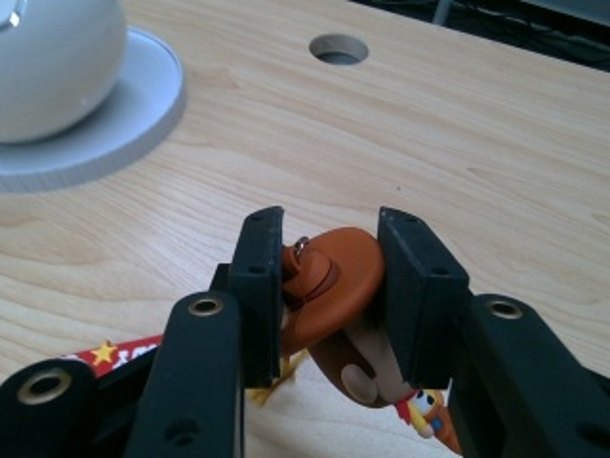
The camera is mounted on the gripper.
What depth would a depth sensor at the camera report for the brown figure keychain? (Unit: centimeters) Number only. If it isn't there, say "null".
9.3
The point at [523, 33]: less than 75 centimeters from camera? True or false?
False.
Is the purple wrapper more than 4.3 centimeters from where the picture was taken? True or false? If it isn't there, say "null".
null
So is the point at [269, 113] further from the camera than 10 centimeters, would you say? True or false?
True.
